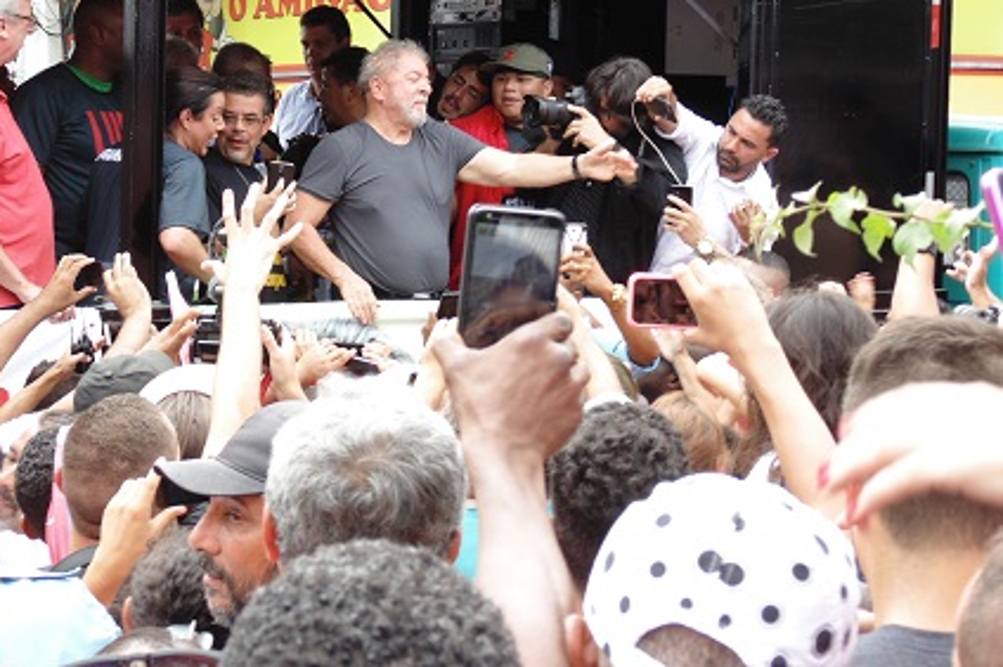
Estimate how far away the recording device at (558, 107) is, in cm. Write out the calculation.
Opposite edges: (523, 117), (585, 105)
Actual size ≈ 19.7 cm
Size in pixels = √((585 - 523)² + (117 - 105)²) = 63 px
Focal length ≈ 2760 px
Distance = focal length · actual size / size in pixels = 2760 · 19.7 / 63 = 863.0 cm
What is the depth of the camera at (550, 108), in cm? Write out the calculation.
Opposite edges: (523, 114), (586, 102)
Actual size ≈ 20.3 cm
Size in pixels = √((586 - 523)² + (114 - 102)²) = 64 px
Distance = focal length · actual size / size in pixels = 2760 · 20.3 / 64 = 875.4 cm
